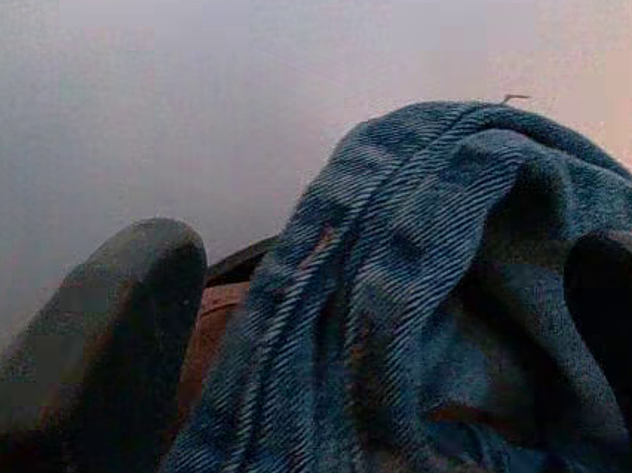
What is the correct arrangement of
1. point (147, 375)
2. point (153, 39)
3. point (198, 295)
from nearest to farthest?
point (147, 375) → point (198, 295) → point (153, 39)

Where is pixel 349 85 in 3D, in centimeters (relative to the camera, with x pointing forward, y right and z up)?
(39.2, 2.2, 9.9)

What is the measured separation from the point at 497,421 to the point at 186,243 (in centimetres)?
7.2

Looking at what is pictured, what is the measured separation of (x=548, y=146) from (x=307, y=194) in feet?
0.163

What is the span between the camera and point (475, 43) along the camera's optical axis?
390 millimetres

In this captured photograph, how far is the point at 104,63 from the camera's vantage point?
0.361 meters

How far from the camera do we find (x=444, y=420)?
11.3 cm

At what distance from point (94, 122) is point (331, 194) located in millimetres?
312

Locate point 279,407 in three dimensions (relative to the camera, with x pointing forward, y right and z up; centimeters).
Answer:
(9.4, -0.6, -2.6)

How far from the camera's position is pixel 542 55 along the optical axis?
15.92 inches

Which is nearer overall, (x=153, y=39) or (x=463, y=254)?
(x=463, y=254)

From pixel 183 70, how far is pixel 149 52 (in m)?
0.022

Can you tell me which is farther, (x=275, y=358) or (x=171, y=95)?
(x=171, y=95)

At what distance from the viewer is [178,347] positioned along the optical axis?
0.095 m

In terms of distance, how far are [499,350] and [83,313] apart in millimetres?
81

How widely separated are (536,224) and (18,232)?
1.250 feet

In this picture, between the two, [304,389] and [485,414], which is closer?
[304,389]

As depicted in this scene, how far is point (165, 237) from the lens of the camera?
9.4 centimetres

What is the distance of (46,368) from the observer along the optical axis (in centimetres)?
6.4

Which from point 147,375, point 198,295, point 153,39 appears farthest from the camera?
point 153,39

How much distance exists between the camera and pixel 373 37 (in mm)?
377

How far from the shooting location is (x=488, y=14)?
1.251 ft

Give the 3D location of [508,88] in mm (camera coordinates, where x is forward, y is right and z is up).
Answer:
(413, 135, 104)
